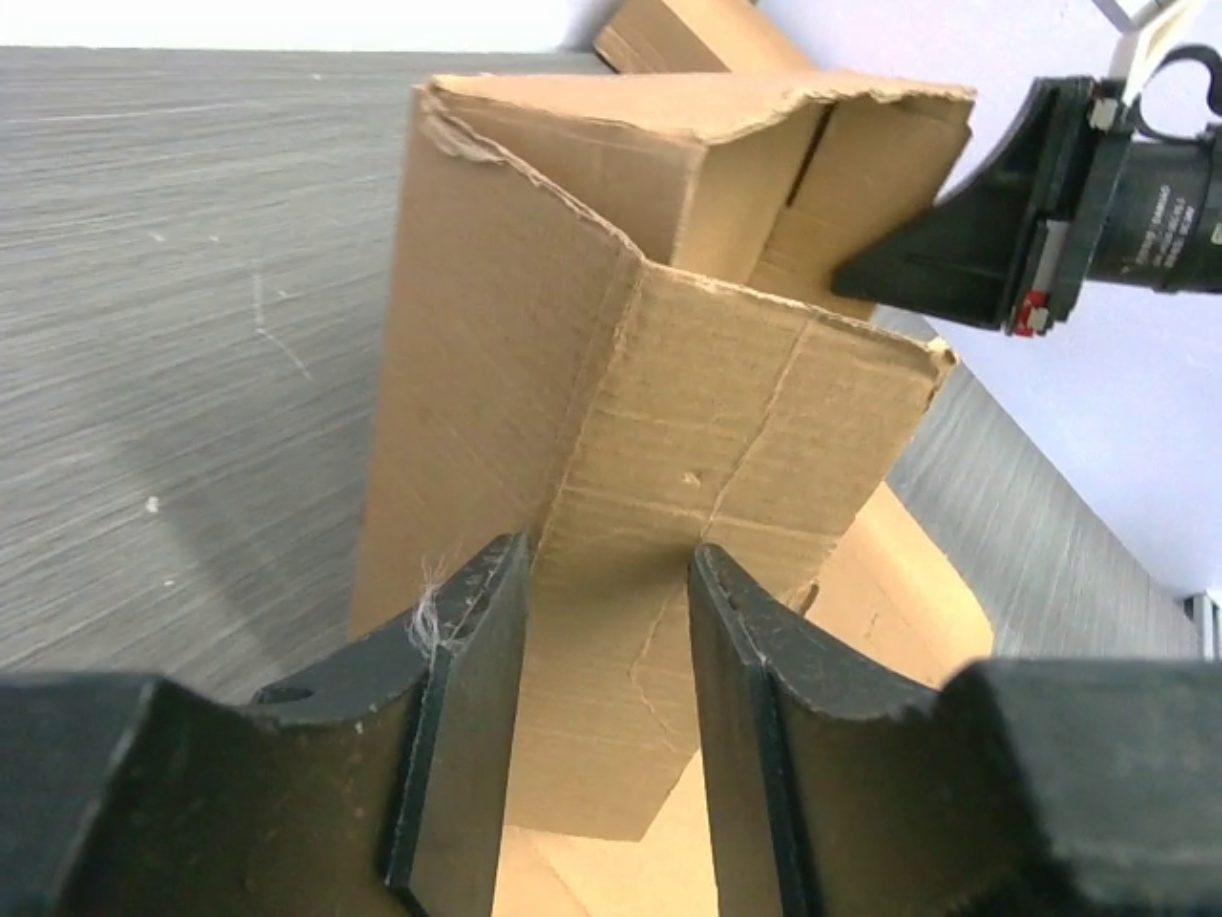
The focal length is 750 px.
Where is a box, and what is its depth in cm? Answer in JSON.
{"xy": [596, 392], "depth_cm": 11.8}
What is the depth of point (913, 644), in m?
0.42
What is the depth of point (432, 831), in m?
0.07
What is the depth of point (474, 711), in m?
0.09
